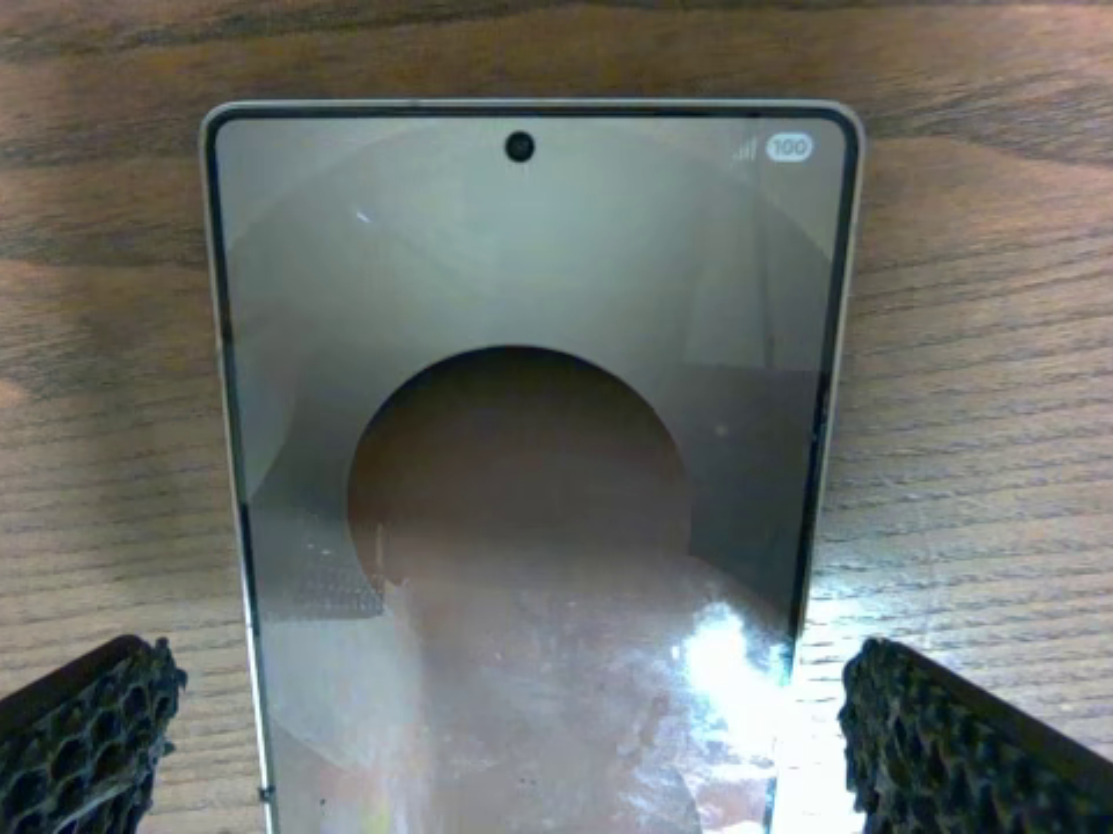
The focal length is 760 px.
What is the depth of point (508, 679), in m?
0.117
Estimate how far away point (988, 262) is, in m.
0.098
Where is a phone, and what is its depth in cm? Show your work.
Position in the image: (529, 279)
Endpoints: (233, 468), (822, 464)
Size in pixels = √((822 - 233)² + (468 - 464)²) = 589 px
True size ≈ 8.5 cm
Depth = focal length · true size / size in pixels = 760 · 8.5 / 589 = 11.0 cm
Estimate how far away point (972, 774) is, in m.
0.076
